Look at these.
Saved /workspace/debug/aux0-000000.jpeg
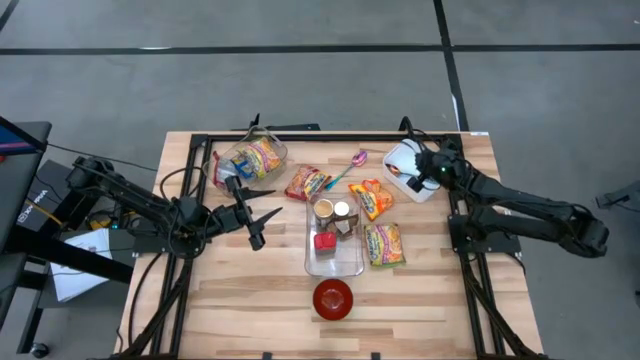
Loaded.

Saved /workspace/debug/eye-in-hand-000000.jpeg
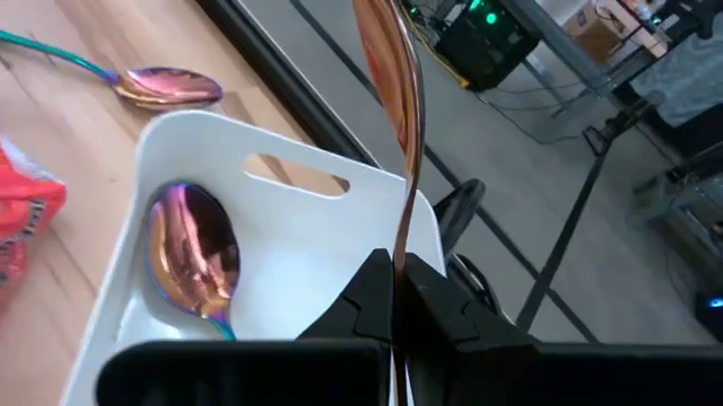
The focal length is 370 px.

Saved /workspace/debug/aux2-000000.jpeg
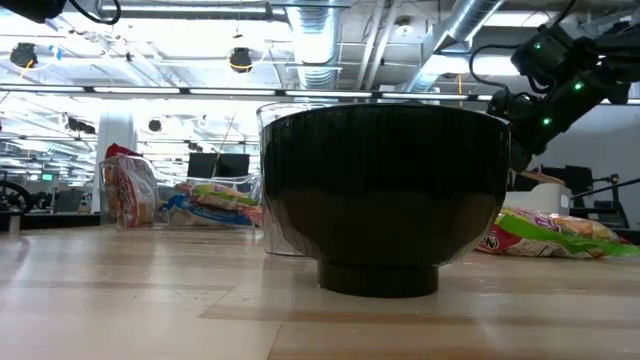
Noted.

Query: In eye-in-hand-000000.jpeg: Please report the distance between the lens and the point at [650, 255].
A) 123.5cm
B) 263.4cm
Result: B)
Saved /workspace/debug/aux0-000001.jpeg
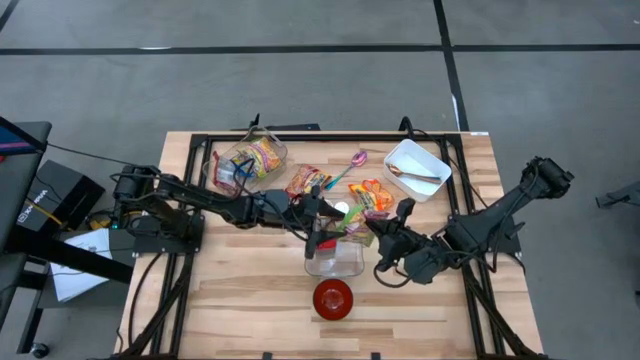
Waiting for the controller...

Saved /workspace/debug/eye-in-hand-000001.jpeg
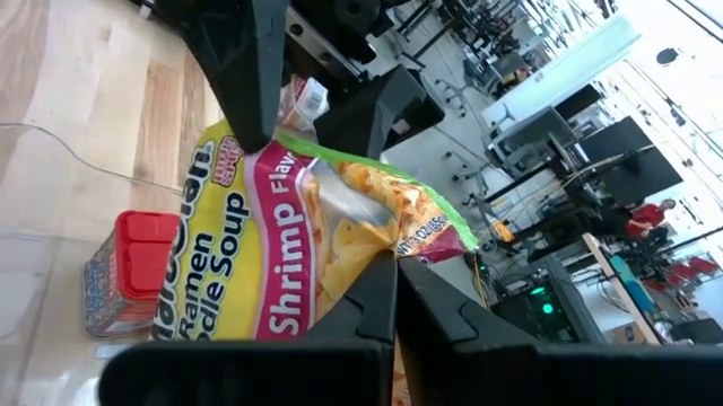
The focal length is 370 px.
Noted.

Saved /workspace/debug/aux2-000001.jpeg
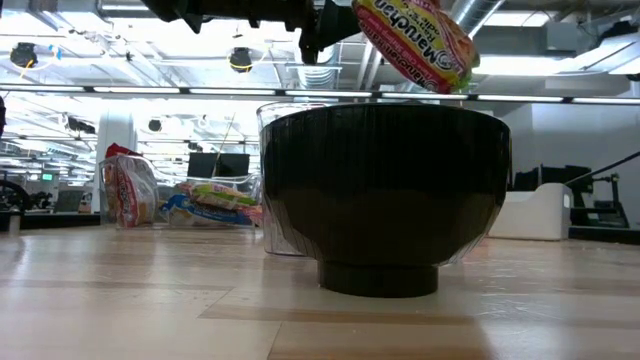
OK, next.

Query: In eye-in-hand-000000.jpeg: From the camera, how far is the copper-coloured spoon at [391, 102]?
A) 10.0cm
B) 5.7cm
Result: A)
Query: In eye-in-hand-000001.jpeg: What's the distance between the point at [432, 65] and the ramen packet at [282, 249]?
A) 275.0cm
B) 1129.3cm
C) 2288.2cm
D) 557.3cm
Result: D)
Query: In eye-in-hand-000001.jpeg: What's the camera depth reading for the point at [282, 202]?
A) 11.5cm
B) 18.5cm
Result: A)
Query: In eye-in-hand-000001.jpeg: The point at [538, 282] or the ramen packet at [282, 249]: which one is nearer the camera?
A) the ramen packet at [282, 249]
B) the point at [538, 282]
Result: A)
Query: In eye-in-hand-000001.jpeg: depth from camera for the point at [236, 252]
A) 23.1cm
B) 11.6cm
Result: B)
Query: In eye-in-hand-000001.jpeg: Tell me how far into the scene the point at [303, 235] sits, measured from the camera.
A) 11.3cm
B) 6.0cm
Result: A)
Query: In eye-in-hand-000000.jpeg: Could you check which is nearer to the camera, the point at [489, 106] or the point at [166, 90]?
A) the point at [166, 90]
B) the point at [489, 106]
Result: A)
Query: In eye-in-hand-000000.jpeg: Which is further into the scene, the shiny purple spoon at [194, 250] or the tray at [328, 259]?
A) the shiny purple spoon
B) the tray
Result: B)
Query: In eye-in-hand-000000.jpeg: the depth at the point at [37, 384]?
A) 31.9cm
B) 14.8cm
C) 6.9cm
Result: B)
